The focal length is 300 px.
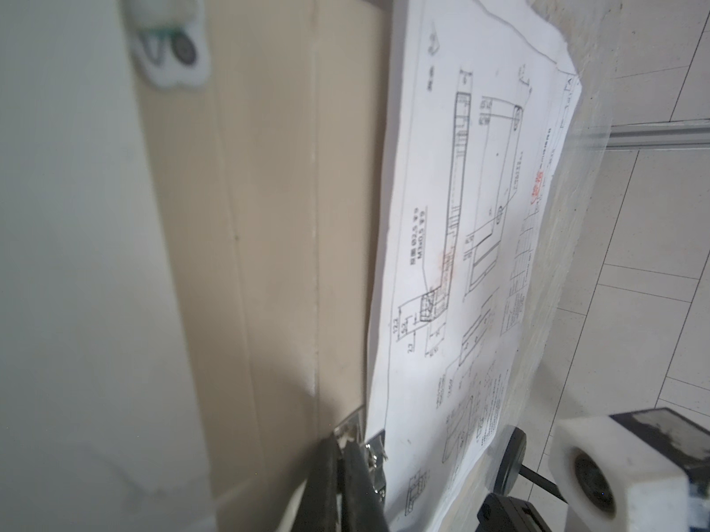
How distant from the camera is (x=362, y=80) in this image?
7.0cm

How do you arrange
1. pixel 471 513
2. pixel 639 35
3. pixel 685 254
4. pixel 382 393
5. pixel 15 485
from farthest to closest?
pixel 685 254
pixel 639 35
pixel 471 513
pixel 382 393
pixel 15 485

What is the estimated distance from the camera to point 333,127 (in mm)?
67

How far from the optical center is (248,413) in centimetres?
6.6

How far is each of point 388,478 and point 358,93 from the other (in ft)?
0.473

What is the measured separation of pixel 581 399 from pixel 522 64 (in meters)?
0.686

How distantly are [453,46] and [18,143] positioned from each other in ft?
0.331

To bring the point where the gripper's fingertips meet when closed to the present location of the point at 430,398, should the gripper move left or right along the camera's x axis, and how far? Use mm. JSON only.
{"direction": "right", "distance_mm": 46}

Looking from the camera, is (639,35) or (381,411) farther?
(639,35)

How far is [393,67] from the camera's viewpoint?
0.249 feet

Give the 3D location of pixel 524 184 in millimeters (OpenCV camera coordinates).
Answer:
(104, -47, 194)

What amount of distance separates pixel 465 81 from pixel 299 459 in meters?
0.122

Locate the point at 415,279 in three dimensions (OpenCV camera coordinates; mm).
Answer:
(21, 5, 107)

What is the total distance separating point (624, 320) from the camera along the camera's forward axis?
0.584 meters

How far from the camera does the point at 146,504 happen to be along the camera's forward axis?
0.169 ft

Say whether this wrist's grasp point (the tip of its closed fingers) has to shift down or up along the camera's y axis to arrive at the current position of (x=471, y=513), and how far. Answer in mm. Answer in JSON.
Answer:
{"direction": "down", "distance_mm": 224}

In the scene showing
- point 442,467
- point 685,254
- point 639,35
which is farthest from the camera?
point 685,254

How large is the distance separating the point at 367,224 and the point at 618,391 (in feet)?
2.413

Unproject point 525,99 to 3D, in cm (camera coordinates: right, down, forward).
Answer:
(8.3, -7.6, 15.5)

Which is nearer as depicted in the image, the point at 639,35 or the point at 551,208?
the point at 551,208

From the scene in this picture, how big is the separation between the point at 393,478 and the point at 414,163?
0.132 metres

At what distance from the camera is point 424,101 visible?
3.37 inches

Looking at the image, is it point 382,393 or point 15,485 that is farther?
point 382,393

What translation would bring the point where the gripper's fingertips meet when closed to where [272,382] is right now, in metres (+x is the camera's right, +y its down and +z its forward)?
(-0.013, -0.029, -0.022)

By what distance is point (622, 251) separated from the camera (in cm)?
59.6

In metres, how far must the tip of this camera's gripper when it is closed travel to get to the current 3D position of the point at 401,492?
0.088

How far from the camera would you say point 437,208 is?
0.350ft
